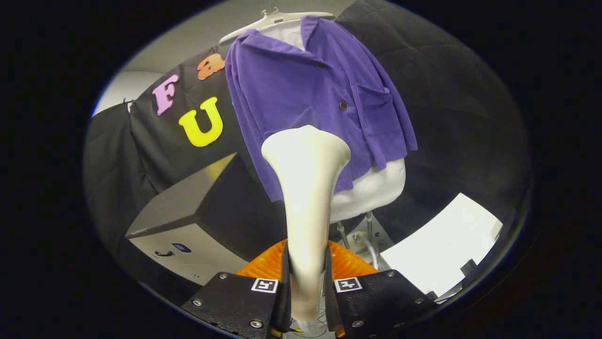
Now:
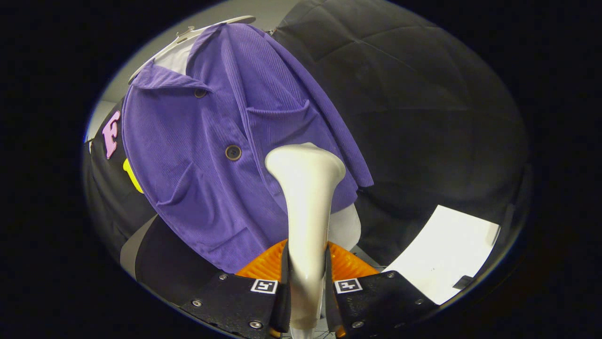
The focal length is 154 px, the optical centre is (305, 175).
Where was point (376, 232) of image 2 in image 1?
[397, 217]
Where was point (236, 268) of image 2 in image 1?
hidden
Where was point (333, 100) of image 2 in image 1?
hidden
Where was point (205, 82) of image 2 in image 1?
[323, 60]
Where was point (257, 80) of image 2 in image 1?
[359, 70]
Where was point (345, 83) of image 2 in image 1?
[399, 78]
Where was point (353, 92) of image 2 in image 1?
[405, 87]
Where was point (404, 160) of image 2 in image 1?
[437, 148]
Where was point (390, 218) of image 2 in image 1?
[416, 201]
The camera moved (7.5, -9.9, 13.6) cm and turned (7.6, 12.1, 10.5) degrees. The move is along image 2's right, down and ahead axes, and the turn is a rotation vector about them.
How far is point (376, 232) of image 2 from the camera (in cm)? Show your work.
In image 1: (397, 217)
Lens distortion: too large to triangulate
Depth ≈ 89.0 cm
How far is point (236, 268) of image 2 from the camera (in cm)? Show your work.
In image 1: hidden, so can't triangulate
Depth ≈ 21.5 cm
